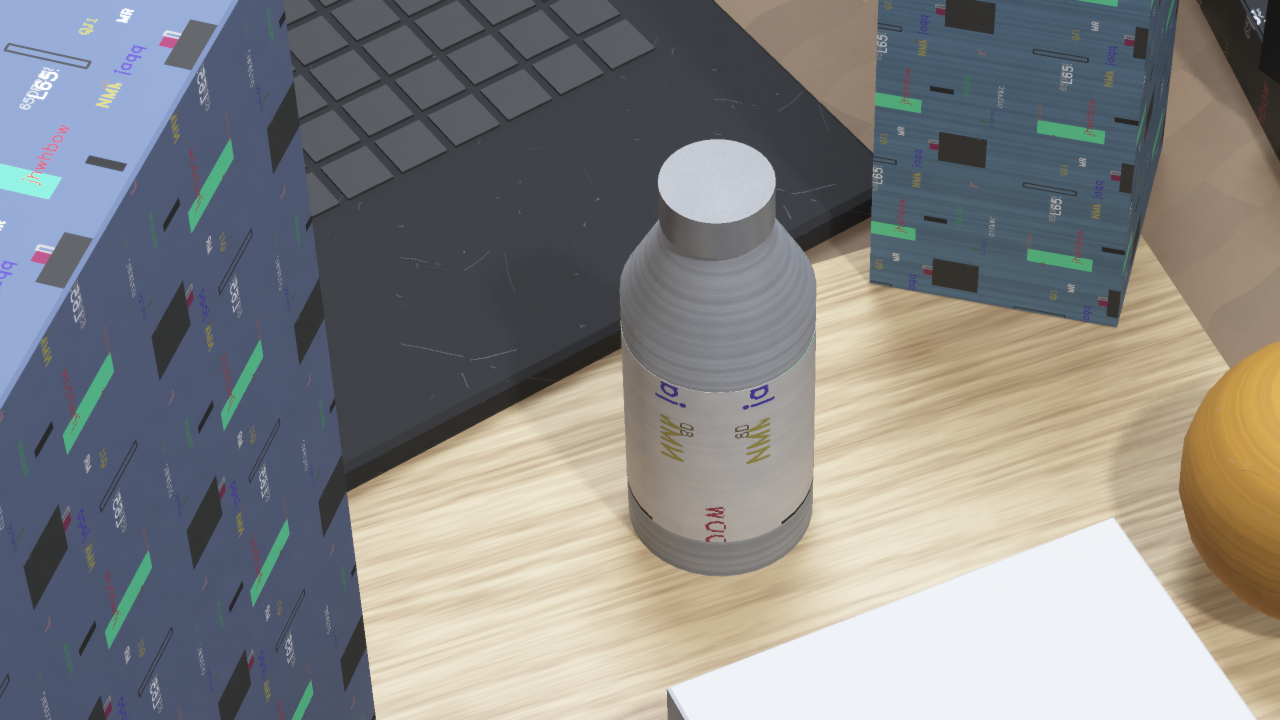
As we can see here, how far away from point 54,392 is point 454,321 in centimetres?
38.2

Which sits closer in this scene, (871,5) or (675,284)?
(675,284)

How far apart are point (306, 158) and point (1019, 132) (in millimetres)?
224

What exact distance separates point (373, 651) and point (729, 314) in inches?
5.65

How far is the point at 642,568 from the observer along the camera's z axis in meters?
1.03

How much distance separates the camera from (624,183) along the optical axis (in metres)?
1.12

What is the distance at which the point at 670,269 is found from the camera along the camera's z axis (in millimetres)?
961

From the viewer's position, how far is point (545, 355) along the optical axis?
3.518 feet

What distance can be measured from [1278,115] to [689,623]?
0.25 m

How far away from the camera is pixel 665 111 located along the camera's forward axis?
1137 millimetres

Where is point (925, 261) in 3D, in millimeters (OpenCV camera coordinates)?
(83, -29, 1089)

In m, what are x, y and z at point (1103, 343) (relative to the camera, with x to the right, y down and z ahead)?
(0.134, -0.005, 1.085)

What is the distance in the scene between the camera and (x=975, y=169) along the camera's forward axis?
3.464 feet

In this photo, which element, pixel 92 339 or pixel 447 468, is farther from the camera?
pixel 447 468

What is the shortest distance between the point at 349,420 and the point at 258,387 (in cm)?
24.1

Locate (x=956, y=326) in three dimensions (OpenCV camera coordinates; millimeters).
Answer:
(92, -10, 1091)

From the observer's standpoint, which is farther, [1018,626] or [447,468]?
[447,468]

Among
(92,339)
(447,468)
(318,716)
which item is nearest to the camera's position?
(92,339)

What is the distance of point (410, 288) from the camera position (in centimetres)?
109.1

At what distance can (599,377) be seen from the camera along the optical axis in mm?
1081

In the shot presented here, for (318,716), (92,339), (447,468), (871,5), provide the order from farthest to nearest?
(871,5), (447,468), (318,716), (92,339)

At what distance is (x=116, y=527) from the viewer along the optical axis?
0.75 m

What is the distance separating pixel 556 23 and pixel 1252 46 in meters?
0.21
